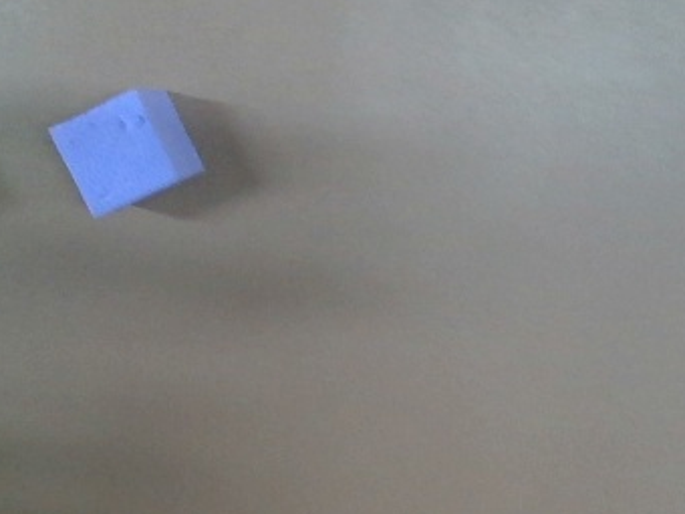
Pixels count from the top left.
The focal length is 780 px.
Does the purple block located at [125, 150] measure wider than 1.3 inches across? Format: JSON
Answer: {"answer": true}
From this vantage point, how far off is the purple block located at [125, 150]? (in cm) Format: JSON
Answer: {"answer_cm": 46.4}
